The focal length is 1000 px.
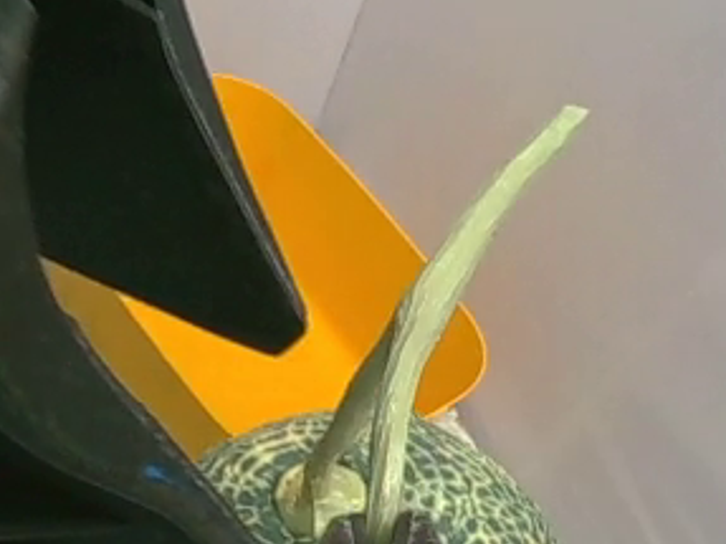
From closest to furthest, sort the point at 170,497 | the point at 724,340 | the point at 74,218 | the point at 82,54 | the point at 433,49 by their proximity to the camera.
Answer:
the point at 170,497 → the point at 82,54 → the point at 74,218 → the point at 724,340 → the point at 433,49

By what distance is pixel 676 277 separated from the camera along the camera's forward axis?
0.595m

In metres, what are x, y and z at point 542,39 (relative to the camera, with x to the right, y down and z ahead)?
(0.119, -0.151, 0.677)

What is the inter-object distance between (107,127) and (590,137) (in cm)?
51.7

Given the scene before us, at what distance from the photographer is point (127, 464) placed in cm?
12.6

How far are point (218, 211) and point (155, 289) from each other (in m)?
0.025

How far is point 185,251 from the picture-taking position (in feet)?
0.617

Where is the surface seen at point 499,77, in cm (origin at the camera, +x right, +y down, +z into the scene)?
(9.6, -13.3, 71.3)

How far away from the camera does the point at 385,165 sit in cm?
83.0

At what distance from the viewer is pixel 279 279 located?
0.634 feet

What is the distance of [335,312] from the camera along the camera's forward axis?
2.450ft

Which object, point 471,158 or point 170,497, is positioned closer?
point 170,497

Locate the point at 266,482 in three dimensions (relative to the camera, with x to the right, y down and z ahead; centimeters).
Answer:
(-1.9, 4.1, 19.0)

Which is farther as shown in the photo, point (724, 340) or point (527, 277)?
point (527, 277)

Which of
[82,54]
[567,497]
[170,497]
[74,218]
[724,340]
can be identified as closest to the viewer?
[170,497]

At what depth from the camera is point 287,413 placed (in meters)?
0.693

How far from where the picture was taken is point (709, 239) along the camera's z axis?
576 mm

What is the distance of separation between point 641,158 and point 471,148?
0.515 feet

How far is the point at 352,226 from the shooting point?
0.716 meters

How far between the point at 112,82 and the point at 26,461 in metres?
0.064

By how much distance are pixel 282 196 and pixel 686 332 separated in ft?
1.042

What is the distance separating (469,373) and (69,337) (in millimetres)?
530

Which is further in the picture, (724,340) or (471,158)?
(471,158)
